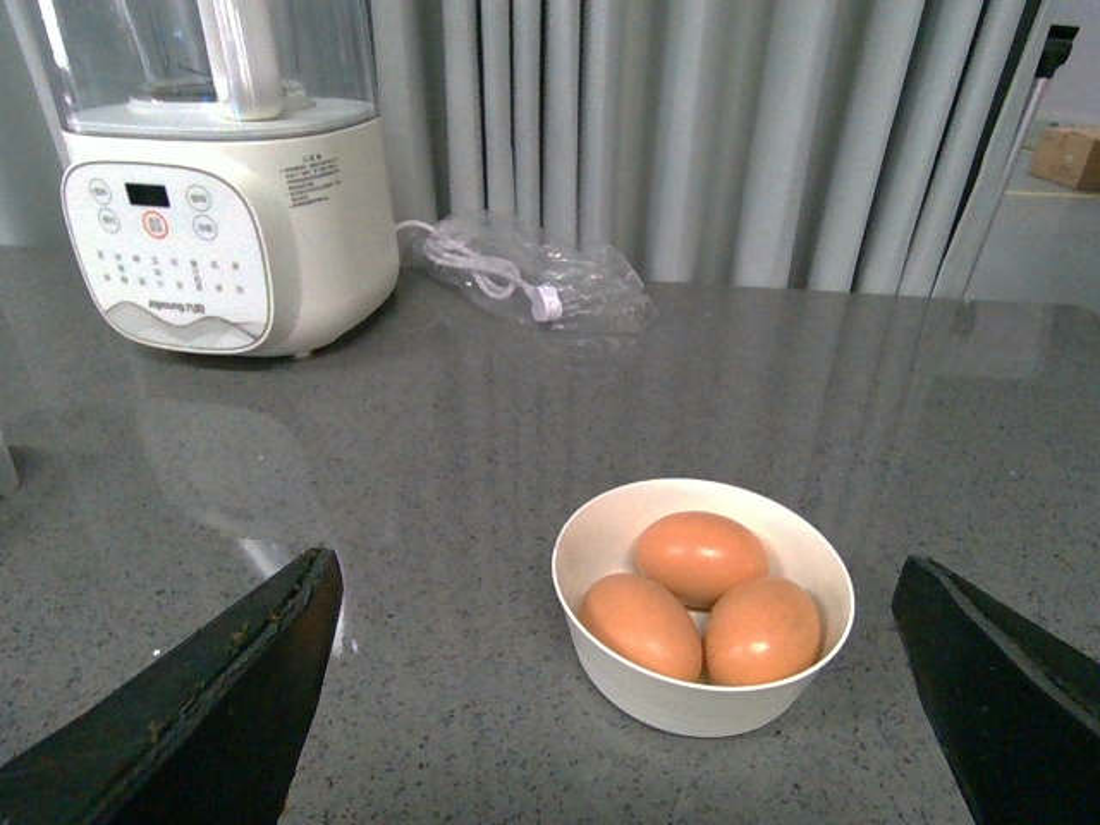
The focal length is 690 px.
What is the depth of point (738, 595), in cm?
26.3
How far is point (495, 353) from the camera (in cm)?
54.6
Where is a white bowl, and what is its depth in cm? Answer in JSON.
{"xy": [597, 537], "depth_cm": 30.6}
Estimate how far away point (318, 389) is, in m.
0.49
